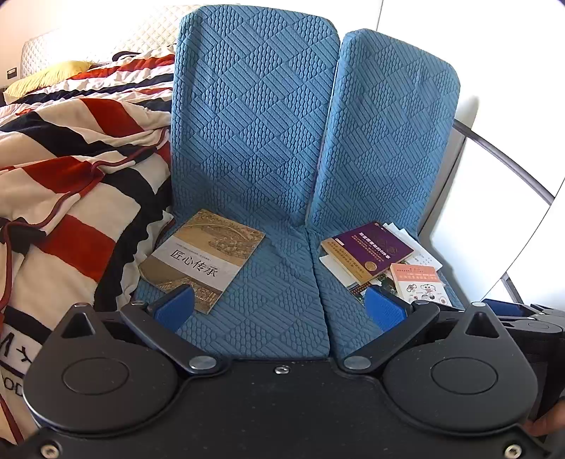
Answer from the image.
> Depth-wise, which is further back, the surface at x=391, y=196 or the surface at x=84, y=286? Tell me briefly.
The farther one is the surface at x=391, y=196.
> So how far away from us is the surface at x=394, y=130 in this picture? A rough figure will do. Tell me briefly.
It's roughly 60 cm from the lens.
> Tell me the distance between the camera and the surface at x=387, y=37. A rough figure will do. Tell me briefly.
I'd say 47 cm.
